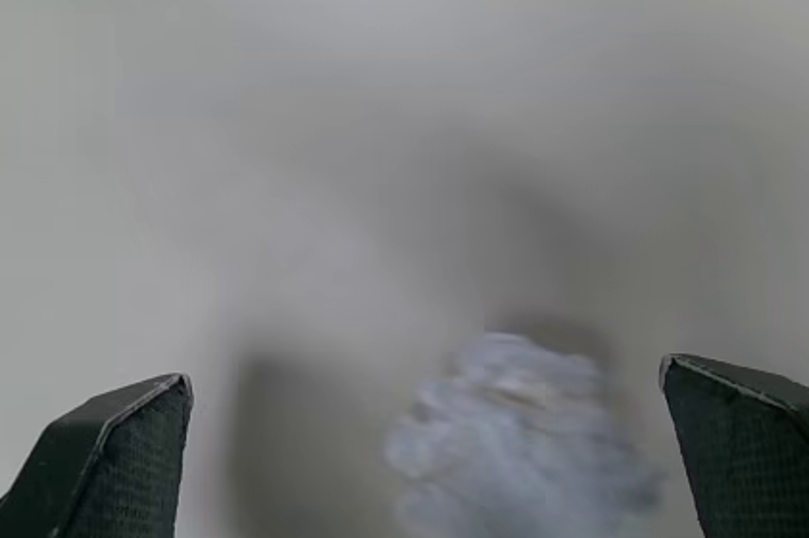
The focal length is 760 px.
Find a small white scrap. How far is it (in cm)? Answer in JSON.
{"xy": [529, 481], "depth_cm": 11.2}
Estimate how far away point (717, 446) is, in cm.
8.6
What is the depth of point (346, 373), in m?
0.125
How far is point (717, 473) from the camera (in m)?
0.086
